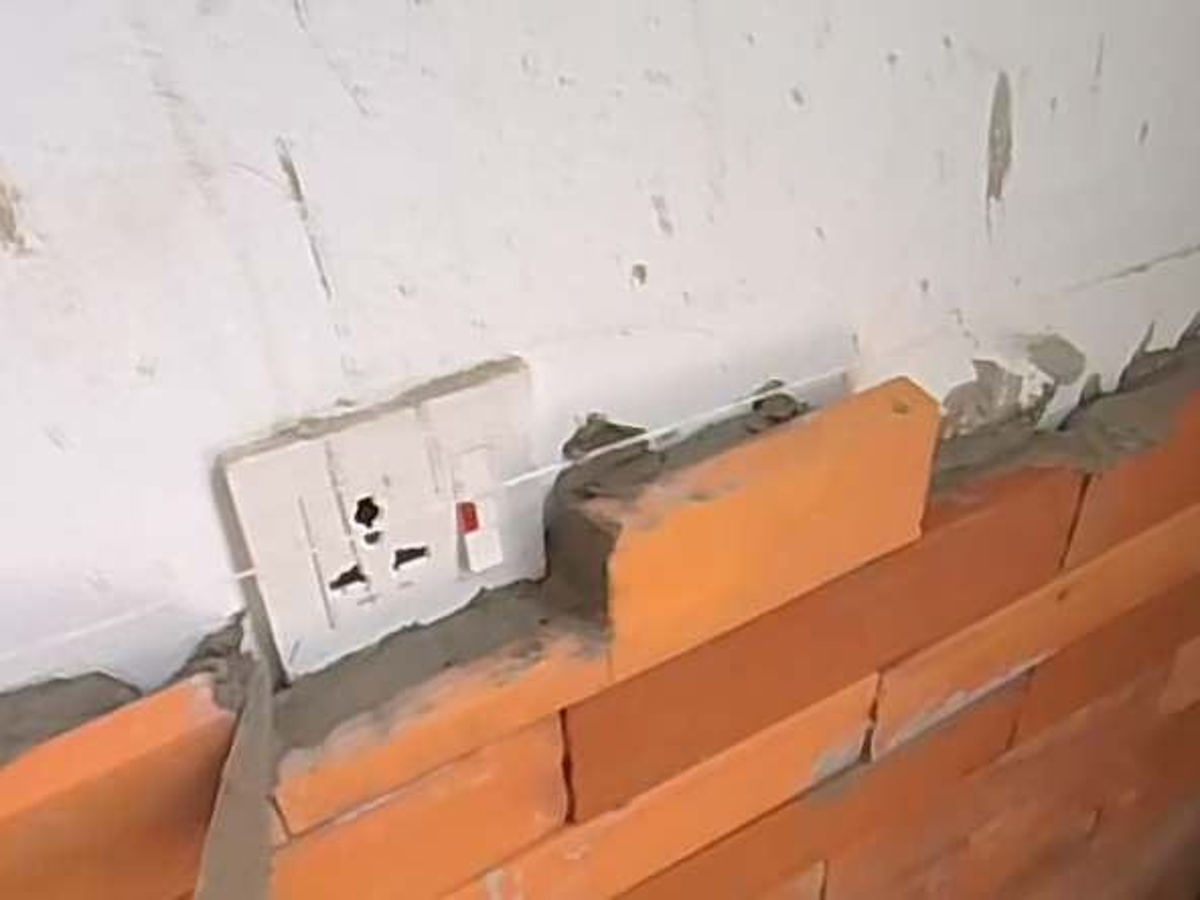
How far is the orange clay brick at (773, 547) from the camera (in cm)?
37.2
